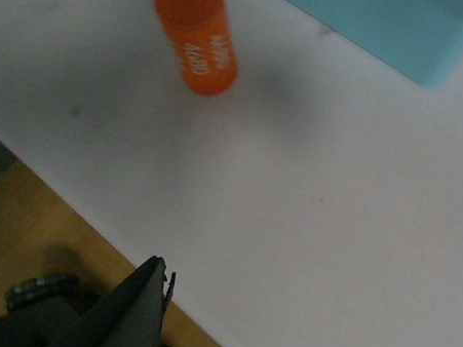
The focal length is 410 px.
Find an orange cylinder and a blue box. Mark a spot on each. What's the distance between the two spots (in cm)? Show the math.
Orange cylinder: pixel (191, 8), depth ≈ 26.5 cm
Blue box: pixel (415, 20), depth ≈ 27.6 cm
Gap across the image ≈ 14.9 cm
Depth gap = 27.6 - 26.5 = 1.1 cm
Straight-line distance = sqrt(gap across the image^2 + depth gap^2) = sqrt(14.9^2 + 1.1^2) = 14.9 cm
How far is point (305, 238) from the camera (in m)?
0.29
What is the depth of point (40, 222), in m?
1.07
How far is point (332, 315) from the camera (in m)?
0.27
